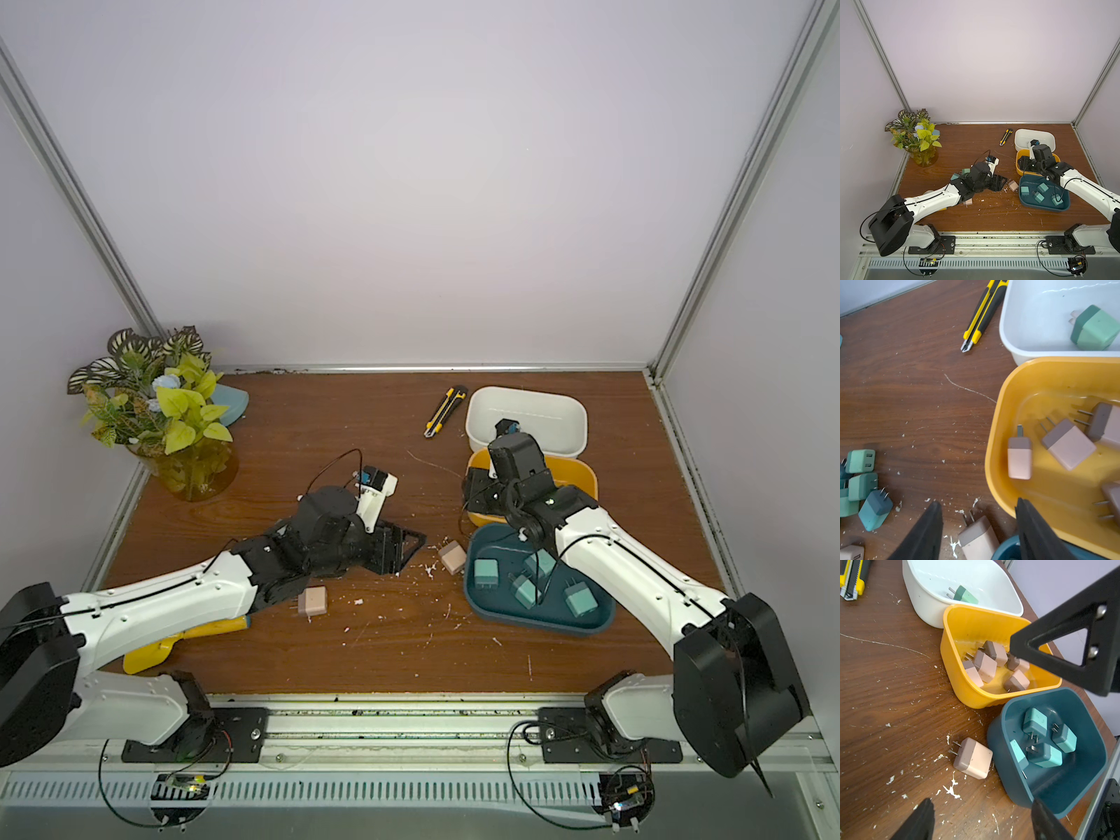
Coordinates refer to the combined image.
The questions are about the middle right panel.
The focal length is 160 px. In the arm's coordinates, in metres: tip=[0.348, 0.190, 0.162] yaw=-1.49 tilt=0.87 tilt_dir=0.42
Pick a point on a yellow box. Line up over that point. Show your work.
Yellow box: pixel (995, 435)
Going straight down, the gripper lands at: (1001, 498)
Error right in the image: about -0.005 m
Error up in the image: about 0.065 m
Image right, in the arm's axes = (cos(yaw), sin(yaw)) = (cos(-1.49), sin(-1.49)) = (0.081, -0.997)
Image up, in the arm's axes = (-sin(yaw), cos(yaw)) = (0.997, 0.081)
Move = error right * image right + error up * image up = -0.005 * (0.081, -0.997) + 0.065 * (0.997, 0.081) = (0.064, 0.010) m
Goal = tip + move = (0.348, 0.190) + (0.064, 0.010) = (0.412, 0.200) m
Length of the move = sqrt(0.064^2 + 0.010^2) = 0.065 m
Lined up before the move (within 0.02 m)? 0.065 >= 0.02, so no
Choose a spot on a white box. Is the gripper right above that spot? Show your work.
White box: pixel (1012, 333)
Going straight down, the gripper lands at: (1001, 498)
Error right in the image: about 0.024 m
Error up in the image: about 0.213 m
Image right, in the arm's axes = (cos(yaw), sin(yaw)) = (cos(-1.49), sin(-1.49)) = (0.081, -0.997)
Image up, in the arm's axes = (-sin(yaw), cos(yaw)) = (0.997, 0.081)
Move = error right * image right + error up * image up = 0.024 * (0.081, -0.997) + 0.213 * (0.997, 0.081) = (0.214, -0.007) m
Goal = tip + move = (0.348, 0.190) + (0.214, -0.007) = (0.562, 0.183) m
Length of the move = sqrt(0.214^2 + (-0.007)^2) = 0.214 m
Lined up (within 0.02 m)? 0.214 >= 0.02, so no
